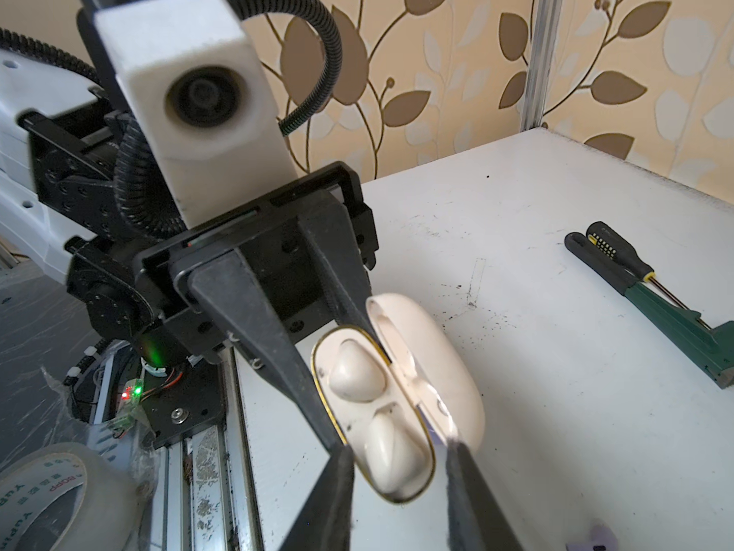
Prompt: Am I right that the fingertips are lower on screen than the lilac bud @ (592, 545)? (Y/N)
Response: N.

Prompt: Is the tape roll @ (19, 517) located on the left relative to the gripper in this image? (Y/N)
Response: Y

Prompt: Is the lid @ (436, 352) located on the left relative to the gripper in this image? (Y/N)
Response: N

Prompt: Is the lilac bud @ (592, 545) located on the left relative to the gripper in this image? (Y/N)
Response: N

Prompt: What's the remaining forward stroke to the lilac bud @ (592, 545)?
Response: 6.9 centimetres forward.

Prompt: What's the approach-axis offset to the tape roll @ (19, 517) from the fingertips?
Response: Approx. 9.0 centimetres.

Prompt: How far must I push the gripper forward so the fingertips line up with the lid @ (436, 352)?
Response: Around 2.4 centimetres forward.

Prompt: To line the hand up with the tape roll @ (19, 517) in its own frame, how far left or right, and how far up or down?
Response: Move 28.8 centimetres left and 18.6 centimetres down.

